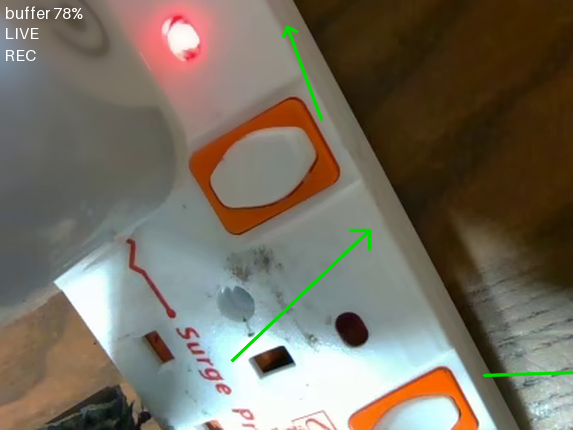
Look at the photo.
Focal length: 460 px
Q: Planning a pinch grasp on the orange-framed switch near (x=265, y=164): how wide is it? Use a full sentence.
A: Measured across, the orange-framed switch near (x=265, y=164) comes to 2.1 cm.
